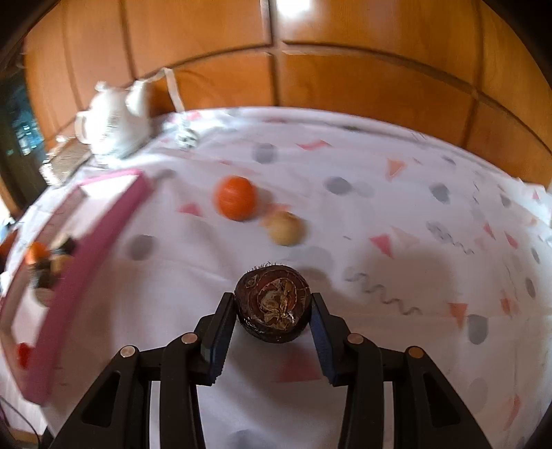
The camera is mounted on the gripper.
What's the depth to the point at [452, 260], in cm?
around 14.7 cm
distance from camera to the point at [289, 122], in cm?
around 33.4 cm
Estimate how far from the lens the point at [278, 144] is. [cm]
around 24.6 cm
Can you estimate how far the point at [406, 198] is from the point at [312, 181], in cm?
around 11.2 cm
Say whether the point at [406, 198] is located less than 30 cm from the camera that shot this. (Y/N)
Y
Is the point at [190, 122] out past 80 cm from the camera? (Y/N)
N
